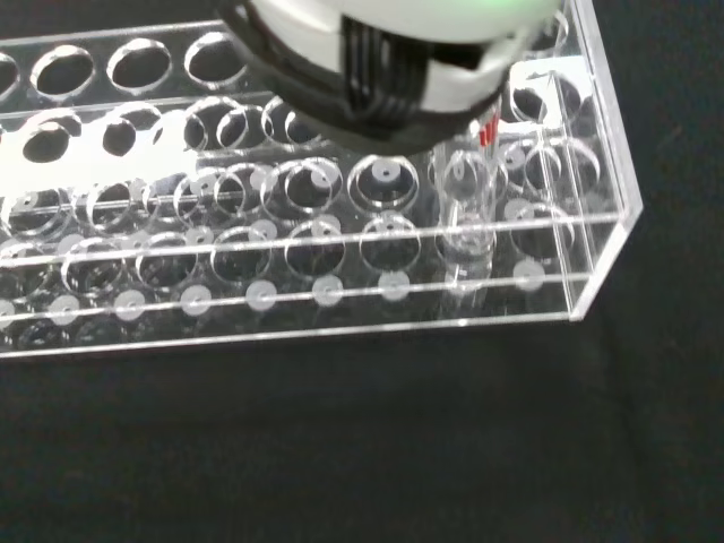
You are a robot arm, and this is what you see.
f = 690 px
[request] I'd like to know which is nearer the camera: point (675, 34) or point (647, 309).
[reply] Point (647, 309).
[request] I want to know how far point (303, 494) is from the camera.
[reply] 0.224 m.
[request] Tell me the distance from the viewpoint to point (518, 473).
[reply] 0.223 m.
